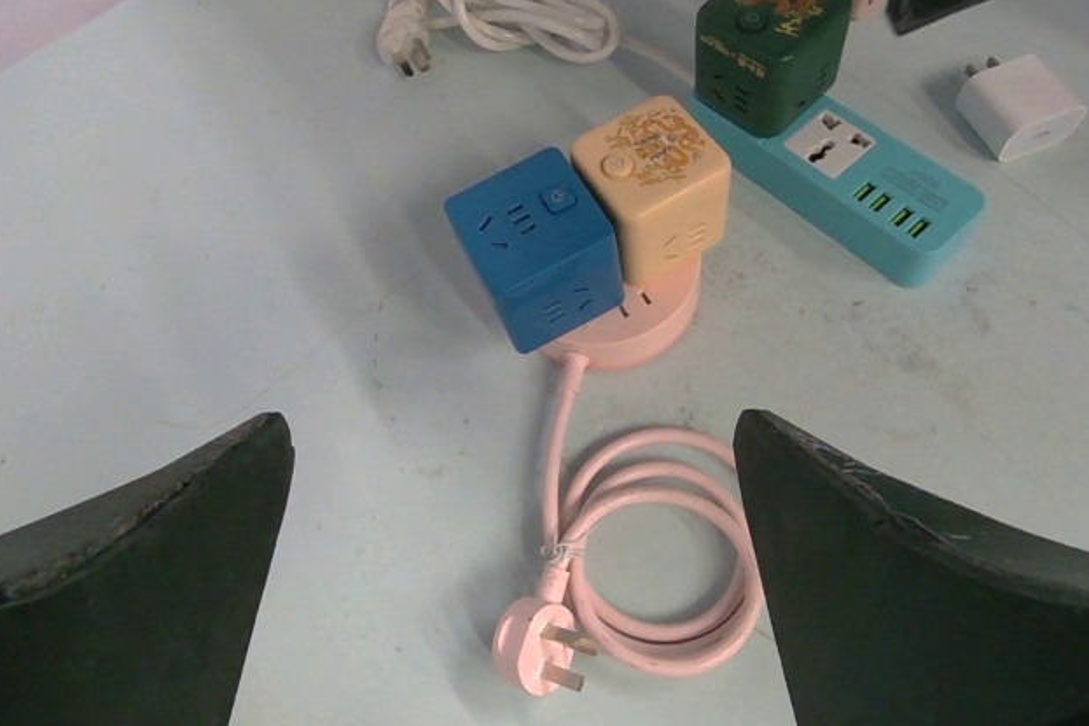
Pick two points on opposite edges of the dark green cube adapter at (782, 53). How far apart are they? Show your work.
Real size: about 7.8 cm
Opposite edges: (699, 10), (833, 79)
Size in the image = sqrt((833 - 699)^2 + (79 - 10)^2) = 151 px
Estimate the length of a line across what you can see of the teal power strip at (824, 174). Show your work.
Real size: about 5.6 cm
Opposite edges: (799, 213), (861, 120)
Size in the image = sqrt((861 - 799)^2 + (213 - 120)^2) = 112 px
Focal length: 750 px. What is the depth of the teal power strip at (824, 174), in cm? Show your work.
Depth = focal length * real size / size in the image = 750 * 5.6 / 112 = 37.5 cm
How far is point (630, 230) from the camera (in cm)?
32.2
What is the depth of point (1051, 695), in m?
0.061
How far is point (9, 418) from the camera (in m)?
0.434
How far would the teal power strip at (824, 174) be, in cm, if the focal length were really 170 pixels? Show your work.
Depth = focal length * real size / size in the image = 170 * 5.6 / 112 = 8.5 cm
